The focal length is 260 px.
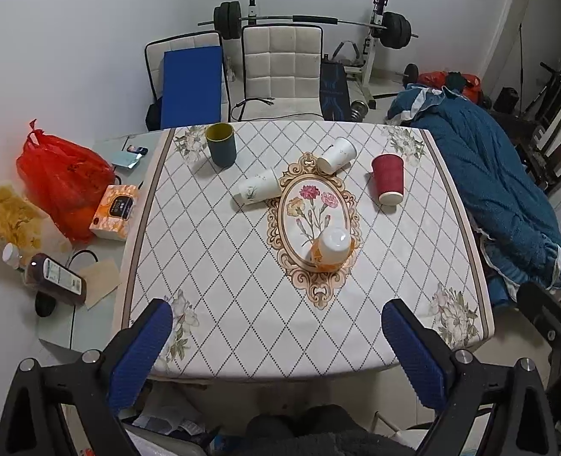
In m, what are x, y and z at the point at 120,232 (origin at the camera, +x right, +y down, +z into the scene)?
(-0.376, 0.012, 0.537)

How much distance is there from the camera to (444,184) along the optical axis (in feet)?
2.19

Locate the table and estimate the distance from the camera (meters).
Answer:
(231,320), 0.494 meters

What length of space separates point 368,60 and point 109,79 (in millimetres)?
2023

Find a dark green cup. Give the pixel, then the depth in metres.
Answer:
(222, 144), 0.600 metres

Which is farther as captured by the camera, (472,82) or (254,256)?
(472,82)

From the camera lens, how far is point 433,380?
0.07 m

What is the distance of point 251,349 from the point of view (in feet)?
1.53

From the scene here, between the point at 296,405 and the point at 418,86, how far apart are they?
7.228 feet

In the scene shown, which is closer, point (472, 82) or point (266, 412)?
point (266, 412)

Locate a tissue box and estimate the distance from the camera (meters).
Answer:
(116, 211), 0.549 meters

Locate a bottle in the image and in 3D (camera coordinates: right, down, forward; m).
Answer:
(54,278), at (-0.468, 0.109, 0.389)

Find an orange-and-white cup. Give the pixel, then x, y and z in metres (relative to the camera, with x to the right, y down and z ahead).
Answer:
(332, 248), at (0.095, 0.038, 0.476)

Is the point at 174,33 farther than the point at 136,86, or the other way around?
the point at 174,33

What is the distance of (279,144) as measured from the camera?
72.2 centimetres

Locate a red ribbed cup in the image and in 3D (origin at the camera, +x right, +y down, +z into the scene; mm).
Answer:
(388, 185), at (257, -99, 584)

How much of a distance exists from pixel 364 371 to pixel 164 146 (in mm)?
799

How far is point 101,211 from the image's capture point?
548 mm

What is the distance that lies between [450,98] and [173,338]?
207.0 cm

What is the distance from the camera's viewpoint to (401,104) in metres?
1.59

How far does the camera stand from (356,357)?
0.46 m

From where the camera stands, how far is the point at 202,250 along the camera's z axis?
22.27 inches

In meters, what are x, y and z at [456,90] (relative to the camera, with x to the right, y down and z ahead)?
(1.604, -1.225, 1.740)
